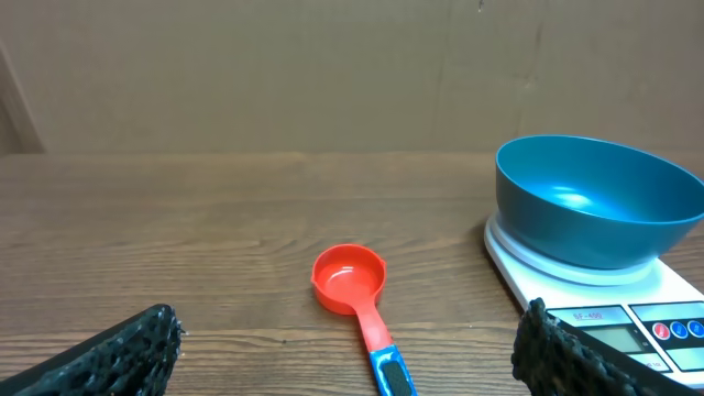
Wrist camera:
Using the blue bowl near x=602, y=204 as the origin, is the scoop near x=348, y=278 up or down along the image's vertical axis?
[A] up [B] down
B
Toward the white scale near x=634, y=306: must the scoop near x=348, y=278 shift left or right in the frame?
[A] right [B] left
A
From the gripper, is the blue bowl near x=602, y=204 toward the right or left edge of the image?
[A] right [B] left
A
Is the white scale near x=634, y=306 down or up from the blue bowl near x=602, y=204, going by the image?
[A] up [B] down
B
